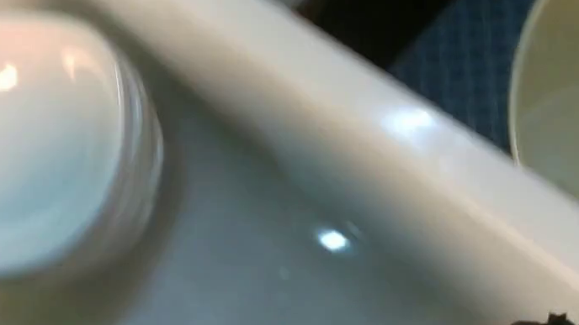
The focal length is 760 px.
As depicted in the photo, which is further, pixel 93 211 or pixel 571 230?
pixel 93 211

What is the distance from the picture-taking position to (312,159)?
0.296 m

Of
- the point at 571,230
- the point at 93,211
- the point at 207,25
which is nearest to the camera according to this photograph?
the point at 571,230

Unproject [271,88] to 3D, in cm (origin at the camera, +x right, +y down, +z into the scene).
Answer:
(-0.6, -2.5, 25.9)

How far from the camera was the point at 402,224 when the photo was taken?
282mm

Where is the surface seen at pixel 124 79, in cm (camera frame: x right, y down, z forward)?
(-7.2, -3.6, 33.3)

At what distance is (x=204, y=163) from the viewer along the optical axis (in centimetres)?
39.2

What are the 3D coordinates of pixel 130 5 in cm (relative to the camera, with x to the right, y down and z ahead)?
(-6.5, -6.4, 31.2)

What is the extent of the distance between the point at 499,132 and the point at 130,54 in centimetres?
18.9

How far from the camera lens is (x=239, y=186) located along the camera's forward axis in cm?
38.3

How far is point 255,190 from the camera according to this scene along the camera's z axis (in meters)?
0.381

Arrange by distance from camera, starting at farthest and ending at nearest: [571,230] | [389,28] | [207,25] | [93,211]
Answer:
1. [389,28]
2. [93,211]
3. [207,25]
4. [571,230]

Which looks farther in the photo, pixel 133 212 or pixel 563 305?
pixel 133 212

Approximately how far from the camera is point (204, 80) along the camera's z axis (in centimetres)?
32.7

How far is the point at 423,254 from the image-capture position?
0.298m

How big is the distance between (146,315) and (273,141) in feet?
0.378

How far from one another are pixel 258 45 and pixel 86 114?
0.371ft

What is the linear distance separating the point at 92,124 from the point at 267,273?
0.356 feet

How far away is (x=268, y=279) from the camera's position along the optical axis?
0.365 metres

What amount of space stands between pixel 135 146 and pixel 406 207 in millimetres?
131

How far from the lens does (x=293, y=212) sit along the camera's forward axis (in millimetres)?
373

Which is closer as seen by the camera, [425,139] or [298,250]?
[425,139]

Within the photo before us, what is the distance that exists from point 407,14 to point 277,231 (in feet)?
0.424
